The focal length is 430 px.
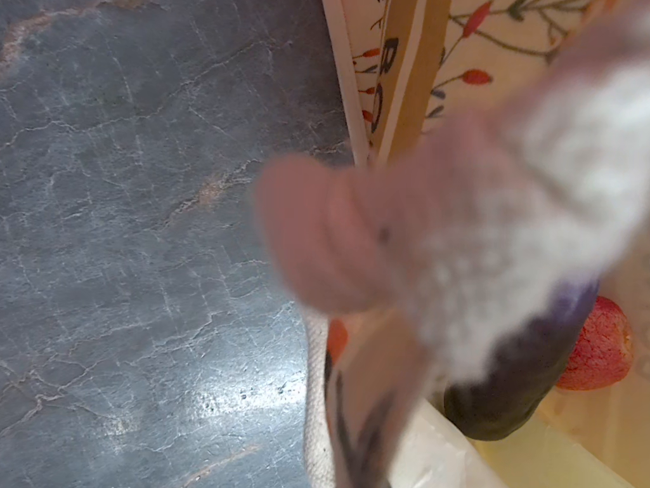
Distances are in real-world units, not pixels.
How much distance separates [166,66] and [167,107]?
0.067ft

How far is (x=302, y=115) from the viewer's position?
26.8 cm

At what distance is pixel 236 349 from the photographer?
0.940 ft

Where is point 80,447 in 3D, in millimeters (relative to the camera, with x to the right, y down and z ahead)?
(-151, 119, 277)

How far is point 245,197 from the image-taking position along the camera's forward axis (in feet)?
0.885

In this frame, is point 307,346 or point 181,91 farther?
point 307,346

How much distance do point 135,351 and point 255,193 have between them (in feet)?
0.386

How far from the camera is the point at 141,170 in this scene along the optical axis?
0.256 meters

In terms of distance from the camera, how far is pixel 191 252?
0.884 feet

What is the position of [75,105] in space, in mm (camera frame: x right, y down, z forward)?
(-132, -69, 244)

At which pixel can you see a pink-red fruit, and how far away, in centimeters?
[597,355], 24.5 centimeters

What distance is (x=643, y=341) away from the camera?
23.8cm

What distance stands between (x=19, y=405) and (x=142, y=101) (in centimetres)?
18.1

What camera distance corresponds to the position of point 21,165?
0.800ft

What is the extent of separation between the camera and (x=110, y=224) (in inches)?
10.13

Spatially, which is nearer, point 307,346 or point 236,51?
point 236,51

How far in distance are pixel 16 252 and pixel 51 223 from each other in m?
0.024

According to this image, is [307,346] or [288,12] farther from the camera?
[307,346]
